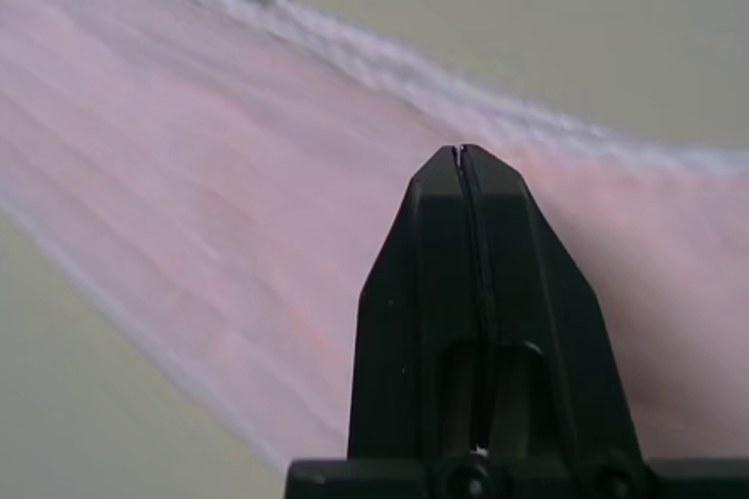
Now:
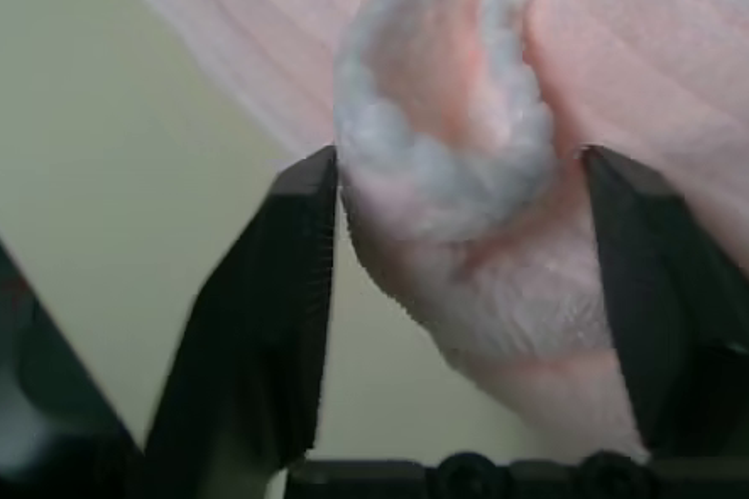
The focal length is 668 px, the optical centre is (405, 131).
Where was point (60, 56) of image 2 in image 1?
out of view
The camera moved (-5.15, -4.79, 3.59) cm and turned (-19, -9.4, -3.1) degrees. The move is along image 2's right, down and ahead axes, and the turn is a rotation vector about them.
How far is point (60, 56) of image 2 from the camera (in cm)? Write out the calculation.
In image 1: out of view, so can't triangulate
Depth ≈ 26.1 cm
